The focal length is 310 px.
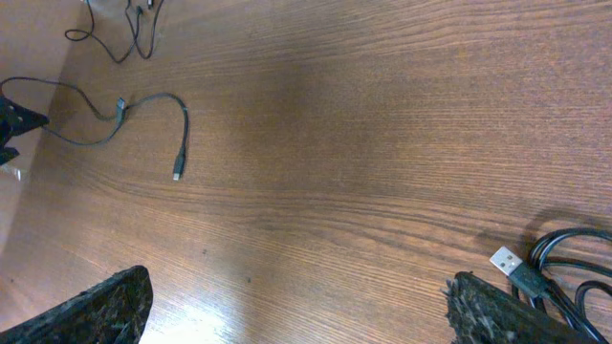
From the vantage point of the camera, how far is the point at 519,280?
0.175 meters

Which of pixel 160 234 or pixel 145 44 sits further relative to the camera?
pixel 145 44

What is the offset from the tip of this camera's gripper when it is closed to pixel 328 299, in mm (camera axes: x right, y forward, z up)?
(20, 153, -67)

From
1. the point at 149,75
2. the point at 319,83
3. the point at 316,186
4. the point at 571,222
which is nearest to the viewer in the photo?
the point at 571,222

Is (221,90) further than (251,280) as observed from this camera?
Yes

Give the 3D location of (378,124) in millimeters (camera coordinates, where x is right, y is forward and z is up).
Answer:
(62, 259, 39)

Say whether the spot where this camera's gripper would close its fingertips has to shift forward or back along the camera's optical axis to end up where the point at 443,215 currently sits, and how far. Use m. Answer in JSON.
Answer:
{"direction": "forward", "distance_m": 0.123}

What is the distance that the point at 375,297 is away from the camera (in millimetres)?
229

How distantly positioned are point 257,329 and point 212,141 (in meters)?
0.207

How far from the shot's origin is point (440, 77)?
0.241m

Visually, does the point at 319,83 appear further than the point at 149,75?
No

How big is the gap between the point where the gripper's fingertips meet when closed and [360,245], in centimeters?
15.7

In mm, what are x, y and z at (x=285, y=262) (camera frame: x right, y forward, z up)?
(-16, 276, -81)

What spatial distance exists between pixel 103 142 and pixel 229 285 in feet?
1.201

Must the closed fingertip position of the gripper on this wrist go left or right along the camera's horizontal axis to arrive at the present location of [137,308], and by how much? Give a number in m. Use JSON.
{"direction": "left", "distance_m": 0.047}

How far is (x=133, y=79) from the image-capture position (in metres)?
0.504

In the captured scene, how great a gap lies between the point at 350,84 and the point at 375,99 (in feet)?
0.101

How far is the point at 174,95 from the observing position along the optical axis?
43.0 centimetres

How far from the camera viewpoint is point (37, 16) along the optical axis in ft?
2.118

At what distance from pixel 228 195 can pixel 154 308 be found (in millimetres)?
161

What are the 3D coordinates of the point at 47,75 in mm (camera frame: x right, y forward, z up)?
(-556, 667, 210)

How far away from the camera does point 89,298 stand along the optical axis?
0.070m

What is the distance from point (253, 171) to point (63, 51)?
0.663 meters

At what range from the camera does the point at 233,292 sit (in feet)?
0.979

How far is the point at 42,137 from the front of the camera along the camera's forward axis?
0.662 meters

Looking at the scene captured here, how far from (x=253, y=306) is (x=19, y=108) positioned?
50.3 cm

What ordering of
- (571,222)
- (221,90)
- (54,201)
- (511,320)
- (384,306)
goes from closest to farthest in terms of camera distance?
(511,320)
(571,222)
(384,306)
(221,90)
(54,201)
